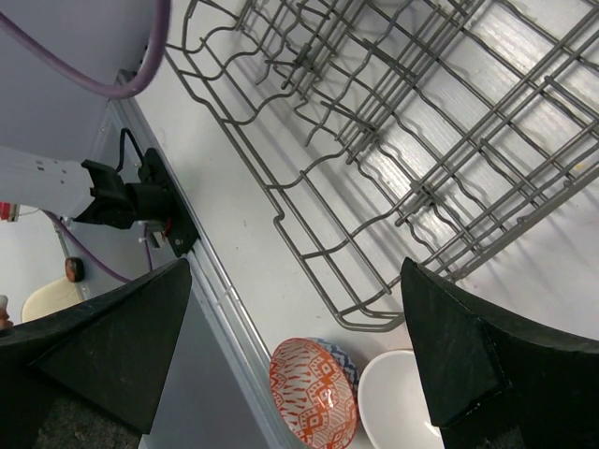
ok so point <23, 287> and point <229, 268>, which one is further away from the camera in this shot
(A) point <23, 287>
(B) point <229, 268>
A
Given point <69, 244> and point <521, 262>, return the one closer to the camera.
(A) point <521, 262>
(B) point <69, 244>
A
From the camera, how far is point <30, 137>?
(A) 0.725 metres
(B) 0.402 metres
(C) 1.306 metres
A
Is point <173, 347> at less than 0.088 metres from the camera?
(A) No
(B) Yes
A
